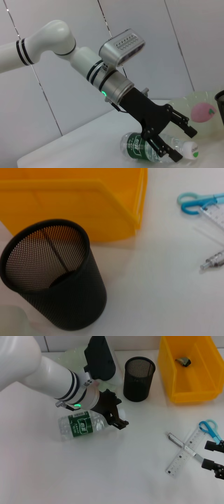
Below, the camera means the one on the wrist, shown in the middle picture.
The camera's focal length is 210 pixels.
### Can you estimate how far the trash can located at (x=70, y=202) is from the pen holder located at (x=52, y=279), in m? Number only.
0.096

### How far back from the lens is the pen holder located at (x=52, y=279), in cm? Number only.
26.5

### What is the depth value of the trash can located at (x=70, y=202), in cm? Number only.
24.6

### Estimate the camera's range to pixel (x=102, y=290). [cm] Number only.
24.3

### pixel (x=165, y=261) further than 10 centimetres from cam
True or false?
true

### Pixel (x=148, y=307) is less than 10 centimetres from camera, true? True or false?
false

